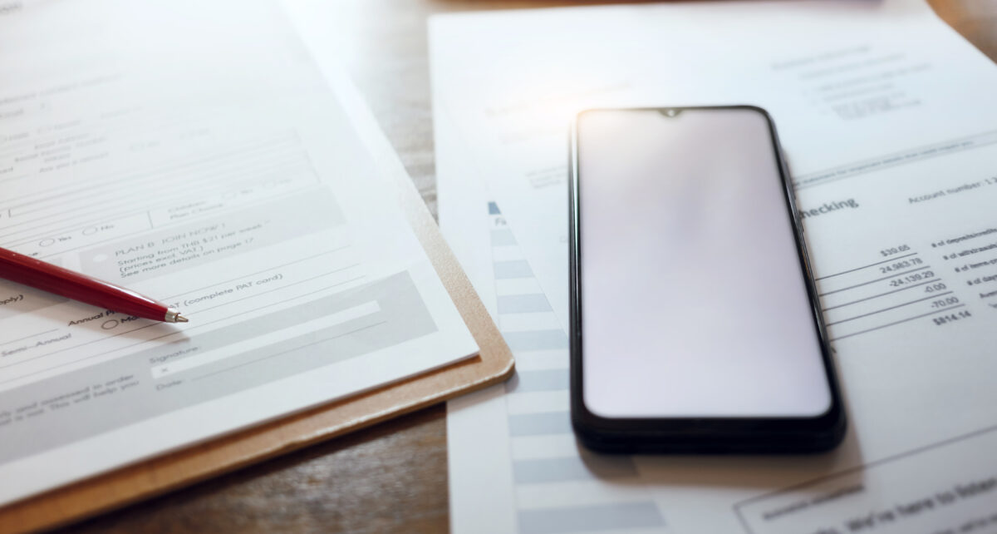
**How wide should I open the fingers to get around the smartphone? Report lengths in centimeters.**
The smartphone: about 7.7 cm.

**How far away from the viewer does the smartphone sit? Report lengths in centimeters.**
Around 26.1 cm.

